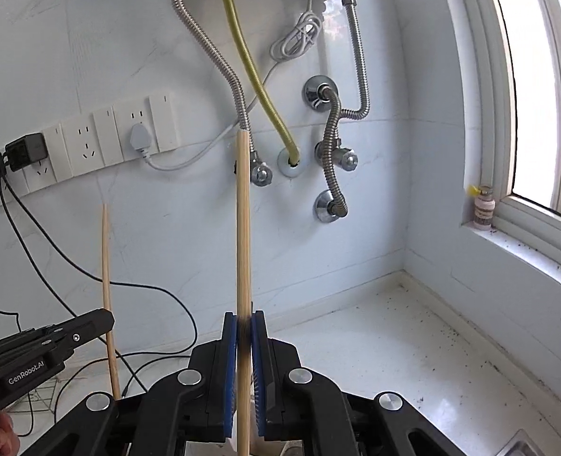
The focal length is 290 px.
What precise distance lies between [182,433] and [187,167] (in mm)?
419

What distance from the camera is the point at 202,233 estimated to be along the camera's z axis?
1.569 ft

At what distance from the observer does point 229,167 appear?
45.6 cm

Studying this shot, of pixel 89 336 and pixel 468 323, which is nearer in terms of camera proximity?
pixel 89 336

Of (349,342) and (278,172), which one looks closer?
(278,172)

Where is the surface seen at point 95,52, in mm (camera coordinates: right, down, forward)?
(-261, -272, 313)

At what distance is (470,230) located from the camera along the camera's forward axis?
18.71 inches

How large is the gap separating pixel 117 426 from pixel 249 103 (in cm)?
43.9

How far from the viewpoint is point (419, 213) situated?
0.60 meters

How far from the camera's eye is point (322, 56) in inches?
17.46

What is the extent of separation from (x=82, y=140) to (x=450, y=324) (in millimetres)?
769

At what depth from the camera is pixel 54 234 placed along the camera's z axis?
378mm

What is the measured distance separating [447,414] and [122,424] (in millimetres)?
503

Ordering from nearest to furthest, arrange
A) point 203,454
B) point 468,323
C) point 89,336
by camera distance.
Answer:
point 89,336 → point 203,454 → point 468,323

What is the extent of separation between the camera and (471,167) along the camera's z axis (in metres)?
0.46

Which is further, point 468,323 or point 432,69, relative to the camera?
point 468,323

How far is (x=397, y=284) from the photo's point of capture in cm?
69.5

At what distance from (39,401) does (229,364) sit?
0.66 m

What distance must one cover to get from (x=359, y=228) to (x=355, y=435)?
553 mm

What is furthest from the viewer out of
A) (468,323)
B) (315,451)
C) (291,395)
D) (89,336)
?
(468,323)

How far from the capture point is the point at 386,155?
1.835 feet

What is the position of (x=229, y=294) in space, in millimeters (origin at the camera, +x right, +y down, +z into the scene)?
(-95, 126, 540)

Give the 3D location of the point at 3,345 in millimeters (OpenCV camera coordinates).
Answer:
(-161, 67, 102)
